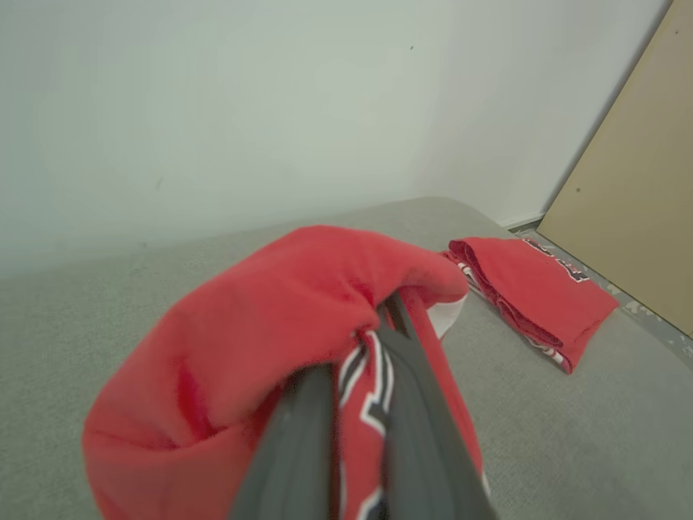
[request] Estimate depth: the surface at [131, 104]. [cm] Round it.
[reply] 41 centimeters
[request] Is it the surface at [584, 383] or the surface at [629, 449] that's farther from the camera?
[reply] The surface at [584, 383]
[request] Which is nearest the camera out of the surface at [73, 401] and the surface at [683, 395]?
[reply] The surface at [73, 401]
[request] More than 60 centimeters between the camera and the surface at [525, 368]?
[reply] No
